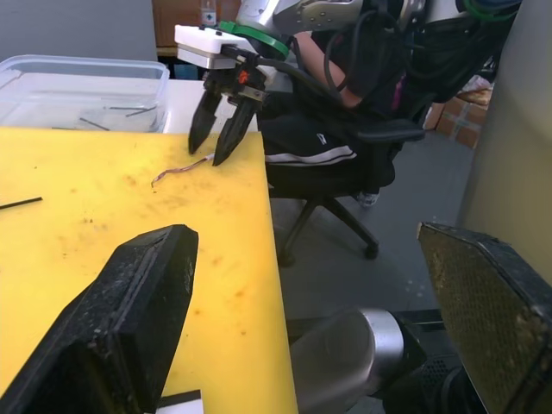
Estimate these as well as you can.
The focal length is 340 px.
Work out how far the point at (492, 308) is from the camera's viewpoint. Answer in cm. 6.7 centimeters
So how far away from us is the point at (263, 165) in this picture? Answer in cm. 38.1 centimeters
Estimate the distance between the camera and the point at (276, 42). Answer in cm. 35.4 centimeters
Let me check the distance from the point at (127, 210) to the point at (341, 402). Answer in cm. 31.1 centimeters
